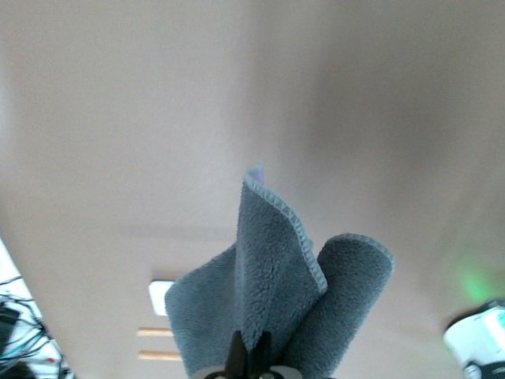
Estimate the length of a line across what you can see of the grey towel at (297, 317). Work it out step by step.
True size ≈ 7.8 cm
Endpoints: (210, 260), (346, 350)
Size in the image = √((346 − 210)² + (350 − 260)²) = 163 px
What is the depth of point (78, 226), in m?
0.61
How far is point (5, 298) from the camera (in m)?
0.76
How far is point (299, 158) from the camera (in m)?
0.53
